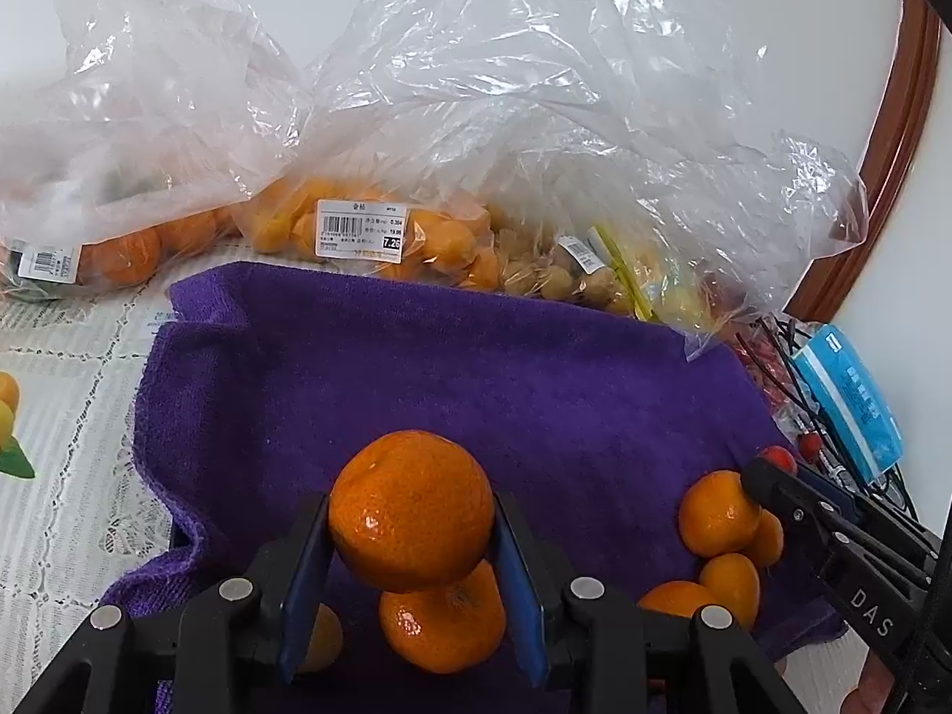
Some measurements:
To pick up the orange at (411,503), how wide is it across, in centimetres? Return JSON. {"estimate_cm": 4.0}
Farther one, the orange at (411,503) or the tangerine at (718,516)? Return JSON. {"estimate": "tangerine"}
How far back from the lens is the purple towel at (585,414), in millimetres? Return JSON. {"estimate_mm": 234}
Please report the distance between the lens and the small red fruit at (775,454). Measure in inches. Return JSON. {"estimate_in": 6.2}
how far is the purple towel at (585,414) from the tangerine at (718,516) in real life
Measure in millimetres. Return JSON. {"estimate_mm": 94}
